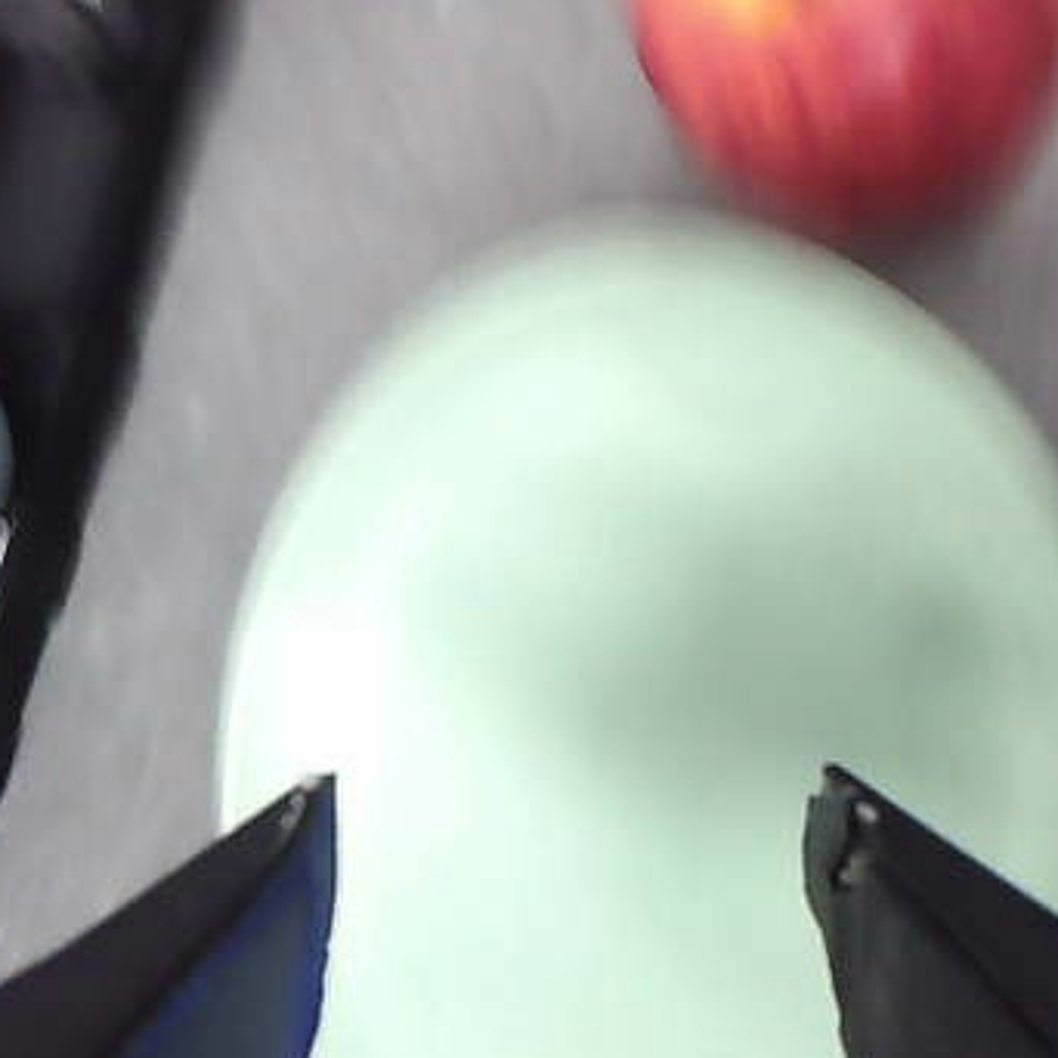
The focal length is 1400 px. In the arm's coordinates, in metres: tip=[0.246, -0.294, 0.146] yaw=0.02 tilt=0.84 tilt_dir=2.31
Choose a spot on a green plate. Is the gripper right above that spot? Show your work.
Green plate: at (672, 524)
Where the gripper would land: (1052, 843)
Offset right in the picture ≈ -0.072 m
Offset up in the picture ≈ 0.066 m
Picture right, in the arm's axes = (cos(yaw), sin(yaw)) = (cos(0.02), sin(0.02)) = (1.000, 0.020)
Picture up, in the arm's axes = (-sin(yaw), cos(yaw)) = (-0.020, 1.000)
Move = offset right · picture right + offset up · picture up = -0.072 · (1.000, 0.020) + 0.066 · (-0.020, 1.000) = (-0.073, 0.065) m
New position = tip + move = (0.246, -0.294) + (-0.073, 0.065) = (0.173, -0.229) m
Length of the move = √((-0.073)² + 0.065²) = 0.098 m
Lined up (within 0.02 m)? 0.098 ≥ 0.02, so no
